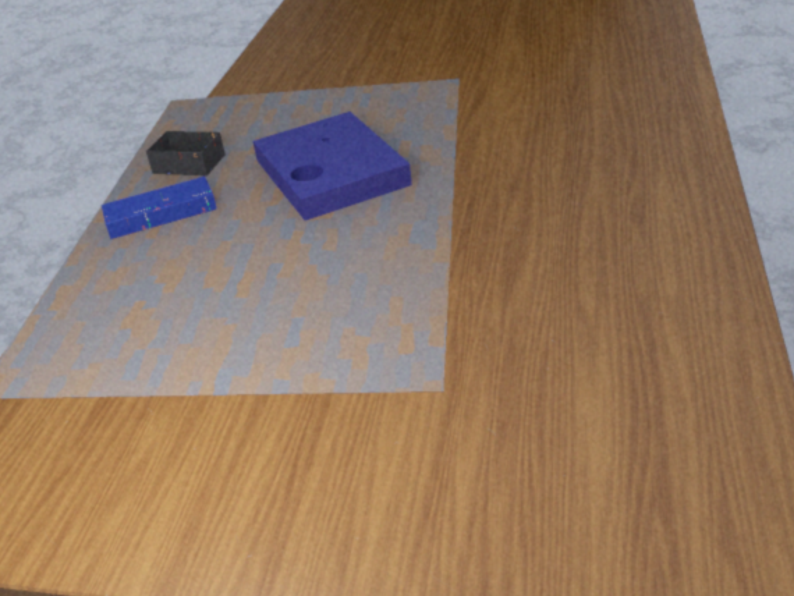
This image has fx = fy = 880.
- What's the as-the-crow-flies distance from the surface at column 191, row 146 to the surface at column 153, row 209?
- ~17.4 cm
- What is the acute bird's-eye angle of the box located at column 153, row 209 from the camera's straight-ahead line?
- ~73 deg
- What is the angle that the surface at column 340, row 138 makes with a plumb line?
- ~90 deg
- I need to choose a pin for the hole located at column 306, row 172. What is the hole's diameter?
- ~3.8 cm
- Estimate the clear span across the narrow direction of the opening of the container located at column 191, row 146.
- ~5.3 cm
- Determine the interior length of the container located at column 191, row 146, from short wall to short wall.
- ~7.5 cm
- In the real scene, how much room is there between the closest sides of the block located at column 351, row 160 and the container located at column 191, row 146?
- ~5.1 cm
